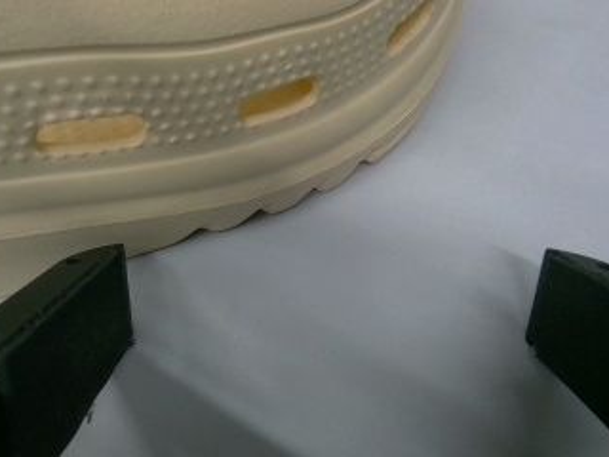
the surface at (482, 408) compared to the surface at (153, 82), nearer ... The surface at (153, 82).
the surface at (198, 318) observed depth ... 9.9 centimetres.
the surface at (602, 351) depth estimate ... 6.9 centimetres.
sensor-to-surface at (227, 389) distance ... 9.2 centimetres.
lens-to-surface at (90, 362) distance ... 6.9 centimetres.
